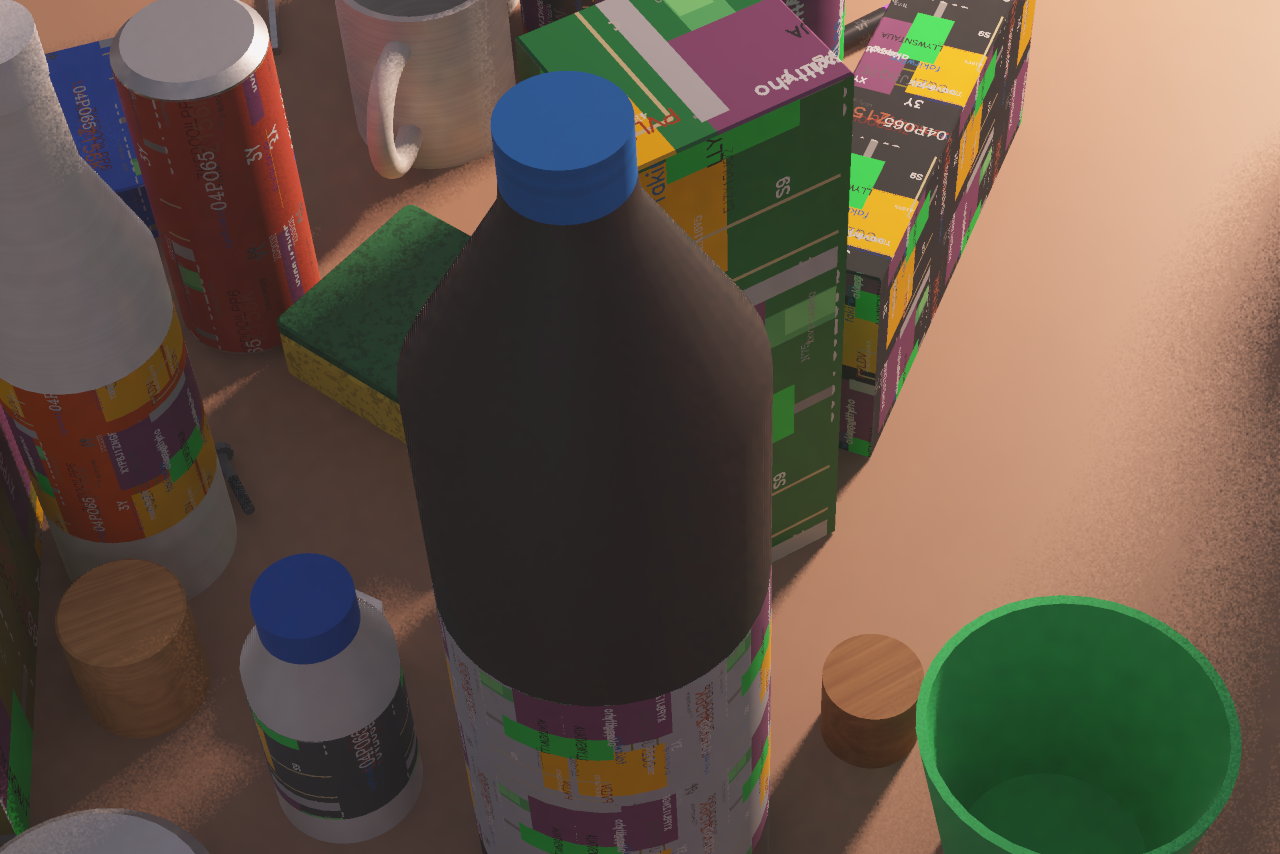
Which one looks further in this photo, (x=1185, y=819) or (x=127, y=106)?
(x=127, y=106)

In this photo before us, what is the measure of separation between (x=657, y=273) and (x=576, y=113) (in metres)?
0.041

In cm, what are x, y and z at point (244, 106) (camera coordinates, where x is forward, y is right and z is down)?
(77.1, -13.1, -10.6)

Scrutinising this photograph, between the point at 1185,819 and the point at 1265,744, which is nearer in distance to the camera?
the point at 1185,819

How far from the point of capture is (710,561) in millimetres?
546

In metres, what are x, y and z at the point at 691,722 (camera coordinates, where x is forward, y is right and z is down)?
(0.593, 0.013, 0.075)

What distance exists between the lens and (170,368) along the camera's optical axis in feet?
2.367

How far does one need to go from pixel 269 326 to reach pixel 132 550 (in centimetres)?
11.9

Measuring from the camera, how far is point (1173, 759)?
0.692 m

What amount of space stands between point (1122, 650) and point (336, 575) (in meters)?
0.232

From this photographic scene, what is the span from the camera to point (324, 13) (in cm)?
98.2

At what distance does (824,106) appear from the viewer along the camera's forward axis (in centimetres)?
64.0

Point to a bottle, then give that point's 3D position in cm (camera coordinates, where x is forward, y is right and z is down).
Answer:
(596, 500), at (51.4, -1.0, 1.6)

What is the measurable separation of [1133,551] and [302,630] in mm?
294

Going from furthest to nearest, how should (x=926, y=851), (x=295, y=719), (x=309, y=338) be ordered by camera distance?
(x=309, y=338) → (x=926, y=851) → (x=295, y=719)

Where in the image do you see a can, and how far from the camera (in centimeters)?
(217, 166), 78.3 centimeters

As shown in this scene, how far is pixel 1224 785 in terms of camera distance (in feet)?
2.109

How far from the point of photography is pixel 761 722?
634 millimetres

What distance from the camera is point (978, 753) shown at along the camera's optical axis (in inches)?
28.09
